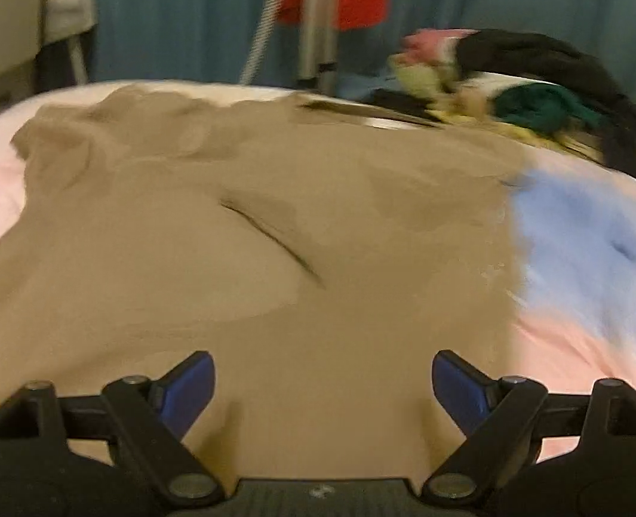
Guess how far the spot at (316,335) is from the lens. It's roughly 0.239 m from the lens.
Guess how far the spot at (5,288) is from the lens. It's roughly 0.257 m from the lens.
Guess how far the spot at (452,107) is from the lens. It's roughly 1.019 m from the lens.
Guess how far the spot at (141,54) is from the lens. It's roughly 1.498 m from the lens.
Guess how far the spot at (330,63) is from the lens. It's roughly 1.068 m from the lens.
